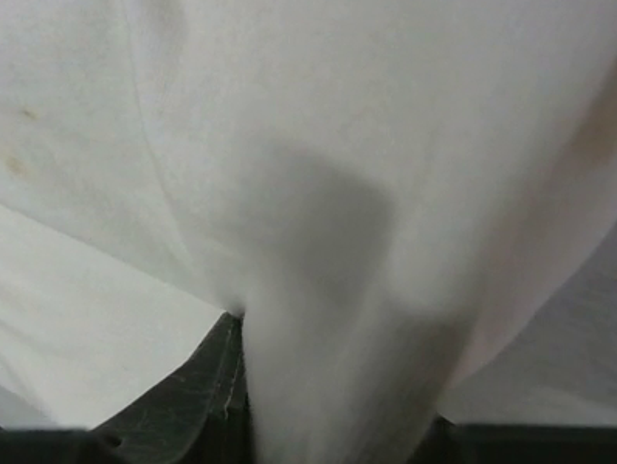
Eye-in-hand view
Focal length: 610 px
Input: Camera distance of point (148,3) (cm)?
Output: 12.8 cm.
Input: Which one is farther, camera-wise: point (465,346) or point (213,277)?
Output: Point (213,277).
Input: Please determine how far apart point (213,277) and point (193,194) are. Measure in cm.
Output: 2.6 cm.
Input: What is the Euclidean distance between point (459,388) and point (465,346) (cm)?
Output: 1.8 cm.
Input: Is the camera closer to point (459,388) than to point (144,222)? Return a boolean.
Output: True
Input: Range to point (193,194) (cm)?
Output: 15.3 cm.
